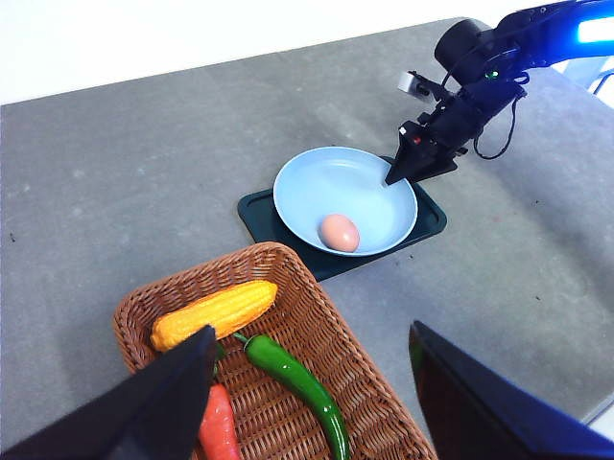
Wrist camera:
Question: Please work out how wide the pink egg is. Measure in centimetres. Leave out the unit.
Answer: 5.1

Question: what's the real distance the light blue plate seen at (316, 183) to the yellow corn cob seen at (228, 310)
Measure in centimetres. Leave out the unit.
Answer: 26.9

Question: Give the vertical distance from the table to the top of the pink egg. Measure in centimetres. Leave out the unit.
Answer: 4.4

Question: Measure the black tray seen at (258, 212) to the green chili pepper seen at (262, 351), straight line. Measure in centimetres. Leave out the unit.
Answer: 22.6

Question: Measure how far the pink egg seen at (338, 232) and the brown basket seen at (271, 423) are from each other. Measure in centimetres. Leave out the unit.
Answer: 23.5

